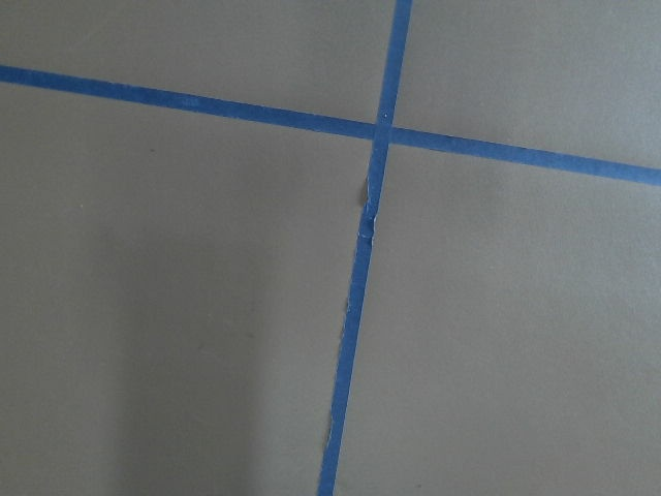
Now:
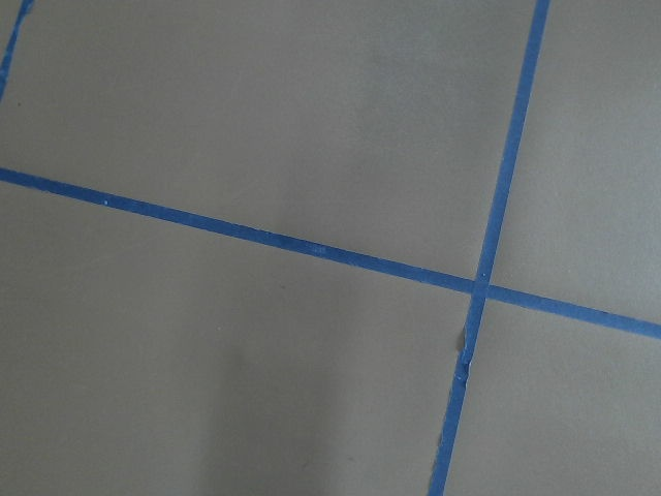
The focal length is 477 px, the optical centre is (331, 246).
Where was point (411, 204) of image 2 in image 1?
[296, 37]
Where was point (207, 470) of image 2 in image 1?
[89, 365]
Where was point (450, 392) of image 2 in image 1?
[355, 252]
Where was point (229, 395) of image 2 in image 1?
[104, 280]
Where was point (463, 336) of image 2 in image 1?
[365, 189]
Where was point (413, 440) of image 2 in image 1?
[318, 308]
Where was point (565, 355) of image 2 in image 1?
[479, 200]
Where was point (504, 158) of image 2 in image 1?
out of view
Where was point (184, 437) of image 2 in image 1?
[58, 332]
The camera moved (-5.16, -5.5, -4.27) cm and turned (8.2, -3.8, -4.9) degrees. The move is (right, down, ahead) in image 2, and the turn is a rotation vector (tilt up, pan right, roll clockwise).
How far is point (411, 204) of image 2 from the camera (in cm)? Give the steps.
Same point in image 1: (296, 37)
Lens distortion: small
With the camera's turn undone = (296, 37) rotated by (-8.2, 3.8, 4.9) degrees = (343, 113)
Shift in y = 113 − 204 = -91 px
Pixels from centre = 113 − 246 = -133 px
Depth = (focal length × move down − pixels from centre × move ahead) ÷ shift = (477 × (-5.5) − (-133) × (-4.27)) ÷ (-91) = (-2623.5 − 567.91) ÷ (-91) = -3191.41 ÷ (-91) = 35.1 cm
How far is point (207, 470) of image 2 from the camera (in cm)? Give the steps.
Same point in image 1: (89, 365)
Lens distortion: small
With the camera's turn undone = (89, 365) rotated by (-8.2, 3.8, 4.9) degrees = (106, 415)
Shift in x = 106 − 207 = -101 px
Pixels from centre = 106 − 331 = -225 px
Depth = (focal length × move right − pixels from centre × move ahead) ÷ shift = (477 × (-5.16) − (-225) × (-4.27)) ÷ (-101) = (-2461.32 − 960.75) ÷ (-101) = -3422.07 ÷ (-101) = 33.9 cm
